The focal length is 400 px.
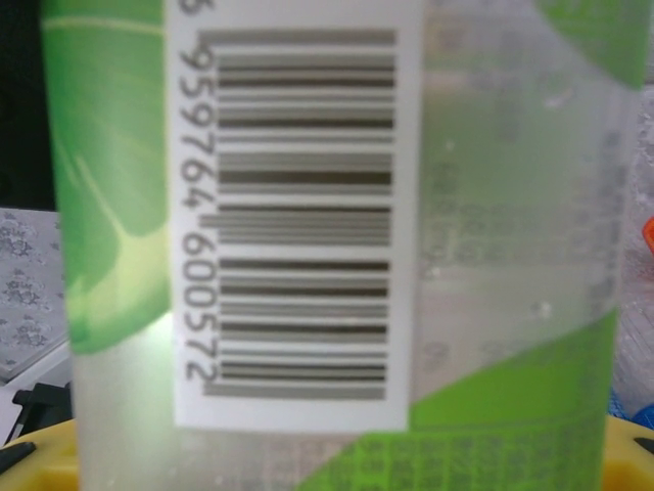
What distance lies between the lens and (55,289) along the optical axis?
0.582 m

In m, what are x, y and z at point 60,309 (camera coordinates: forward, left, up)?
(0.604, 0.409, -0.097)

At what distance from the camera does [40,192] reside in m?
0.085

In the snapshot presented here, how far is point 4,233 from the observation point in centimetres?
50.9

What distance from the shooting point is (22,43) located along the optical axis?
7.8 cm

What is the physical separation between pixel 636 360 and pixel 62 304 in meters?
0.699

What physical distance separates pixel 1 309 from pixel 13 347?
2.84 inches

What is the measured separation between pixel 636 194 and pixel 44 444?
1.476 ft

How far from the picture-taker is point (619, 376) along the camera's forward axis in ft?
0.920

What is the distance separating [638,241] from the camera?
13.18 inches

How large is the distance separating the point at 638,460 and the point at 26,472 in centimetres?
8.7

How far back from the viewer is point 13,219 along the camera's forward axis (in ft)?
1.653

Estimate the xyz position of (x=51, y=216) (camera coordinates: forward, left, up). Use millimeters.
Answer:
(522, 366, 39)

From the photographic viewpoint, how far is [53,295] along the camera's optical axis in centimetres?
58.5

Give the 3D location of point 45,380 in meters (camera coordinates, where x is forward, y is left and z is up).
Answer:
(0.580, 0.416, -0.197)

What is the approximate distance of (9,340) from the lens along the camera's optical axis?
0.593 metres
